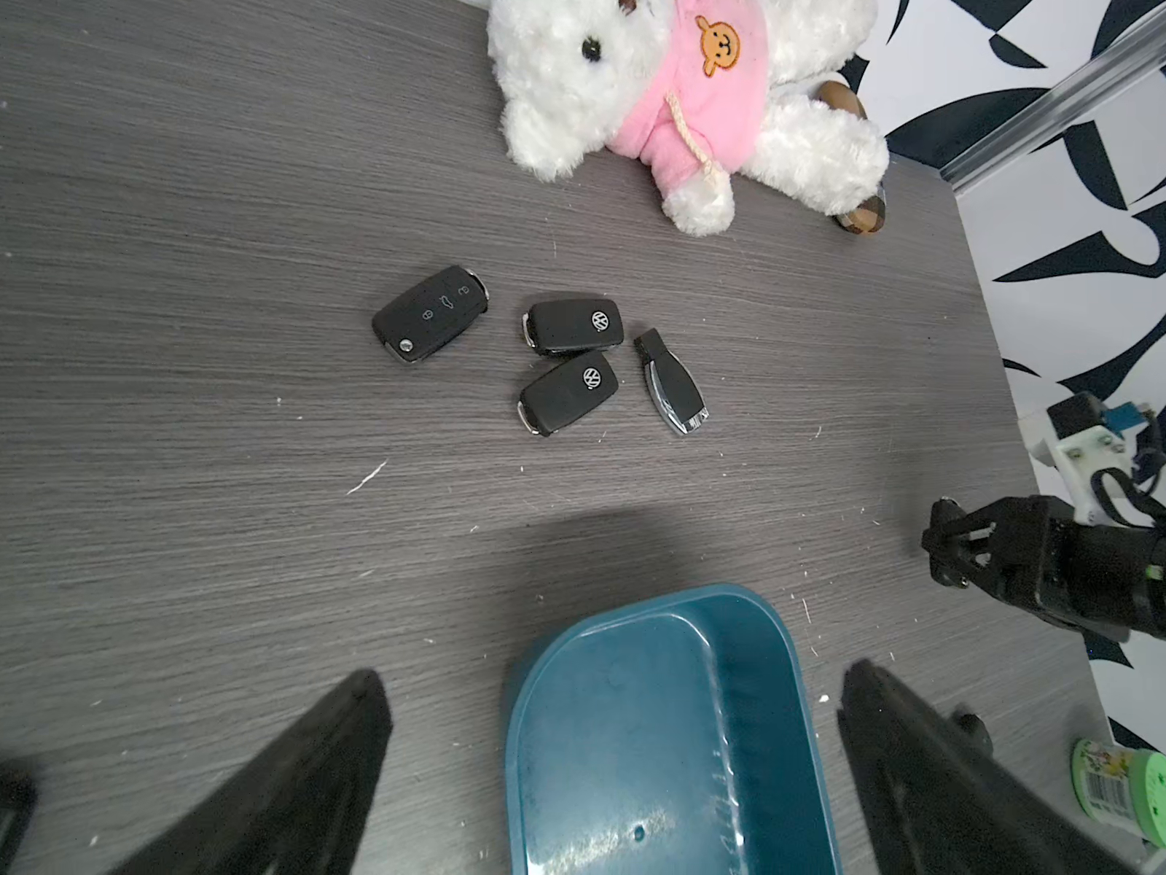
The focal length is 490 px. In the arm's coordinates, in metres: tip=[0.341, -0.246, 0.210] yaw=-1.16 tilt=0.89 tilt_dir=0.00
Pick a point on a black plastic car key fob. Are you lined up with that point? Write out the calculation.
Black plastic car key fob: at (570, 326)
Spot straight below the gripper: (447, 639)
Error right in the picture ≈ 0.058 m
Error up in the picture ≈ 0.179 m
Picture right, in the arm's axes = (cos(yaw), sin(yaw)) = (cos(-1.16), sin(-1.16)) = (0.399, -0.917)
Picture up, in the arm's axes = (-sin(yaw), cos(yaw)) = (0.917, 0.399)
Move = error right · picture right + error up · picture up = 0.058 · (0.399, -0.917) + 0.179 · (0.917, 0.399) = (0.187, 0.018) m
New position = tip + move = (0.341, -0.246) + (0.187, 0.018) = (0.528, -0.228) m
Distance to move = √(0.187² + 0.018²) = 0.188 m
Lined up (within 0.02 m)? 0.188 ≥ 0.02, so no
